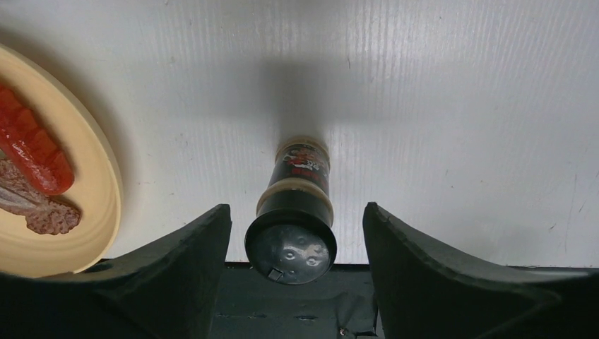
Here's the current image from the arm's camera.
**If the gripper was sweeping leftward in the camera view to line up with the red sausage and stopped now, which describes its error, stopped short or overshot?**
stopped short

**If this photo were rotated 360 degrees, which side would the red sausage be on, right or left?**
left

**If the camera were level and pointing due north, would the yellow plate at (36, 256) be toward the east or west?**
west

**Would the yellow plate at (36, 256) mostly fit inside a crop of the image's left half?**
yes

